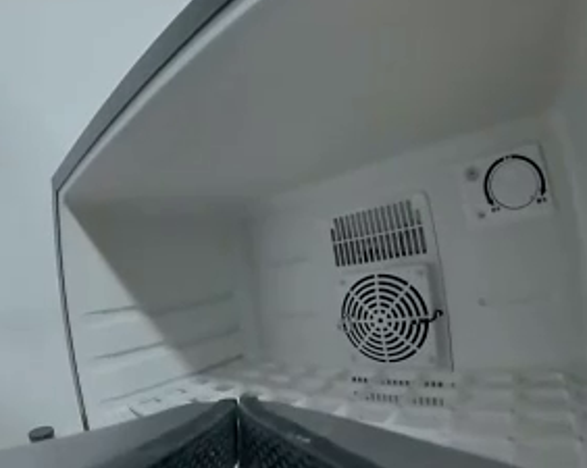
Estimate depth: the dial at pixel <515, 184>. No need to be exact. About 21 cm from the camera.
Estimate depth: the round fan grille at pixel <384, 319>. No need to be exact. About 26 cm from the camera.
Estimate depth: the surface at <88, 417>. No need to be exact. About 20 cm from the camera.
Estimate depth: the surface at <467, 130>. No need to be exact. About 22 cm from the camera.
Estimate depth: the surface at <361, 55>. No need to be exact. About 12 cm from the camera.
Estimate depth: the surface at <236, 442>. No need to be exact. About 10 cm from the camera.
